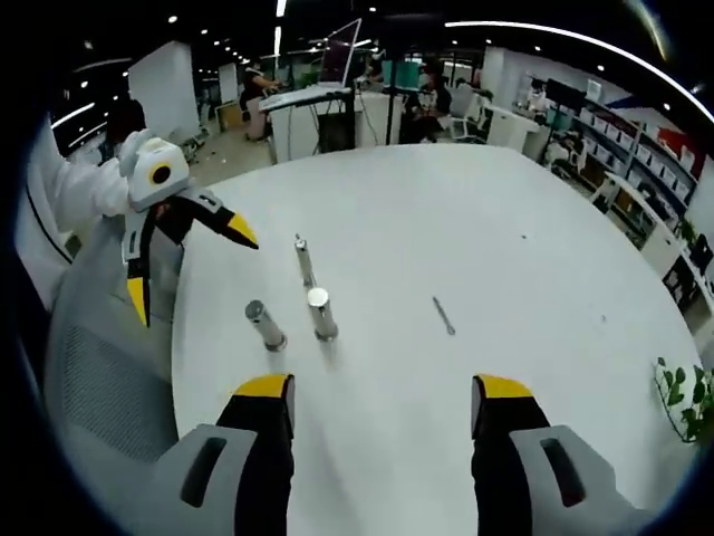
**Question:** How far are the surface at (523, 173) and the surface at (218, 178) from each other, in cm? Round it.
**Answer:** 299 cm

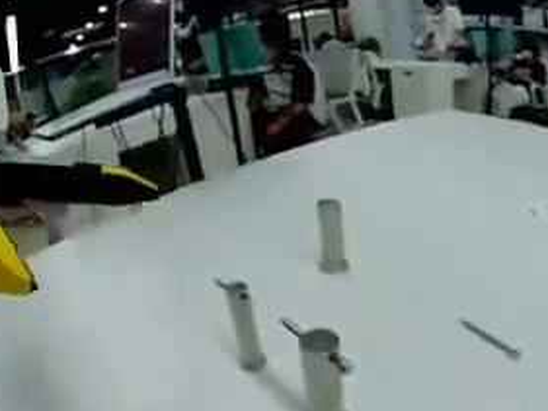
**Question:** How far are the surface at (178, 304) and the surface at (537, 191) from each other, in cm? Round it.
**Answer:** 48 cm

